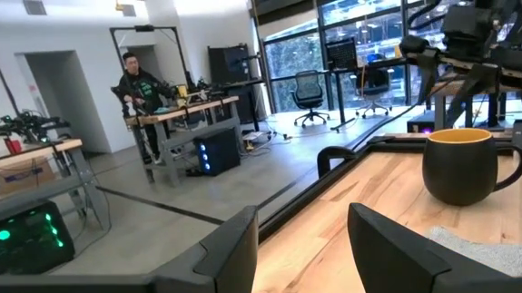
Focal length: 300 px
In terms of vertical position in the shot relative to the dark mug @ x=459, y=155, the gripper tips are further down.
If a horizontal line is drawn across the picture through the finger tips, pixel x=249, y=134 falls above it.
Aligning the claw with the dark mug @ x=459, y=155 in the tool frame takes 26 cm to the right and 7 cm down.
